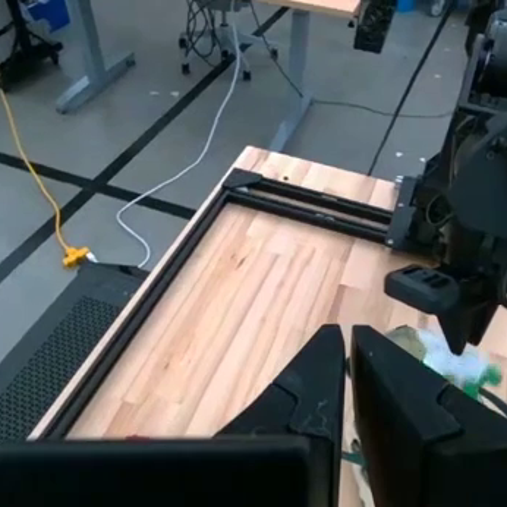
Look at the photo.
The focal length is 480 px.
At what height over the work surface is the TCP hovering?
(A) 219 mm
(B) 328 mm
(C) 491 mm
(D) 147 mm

C

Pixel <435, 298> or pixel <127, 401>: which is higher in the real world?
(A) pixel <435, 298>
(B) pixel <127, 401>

A

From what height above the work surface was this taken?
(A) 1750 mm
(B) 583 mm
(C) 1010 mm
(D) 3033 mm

B

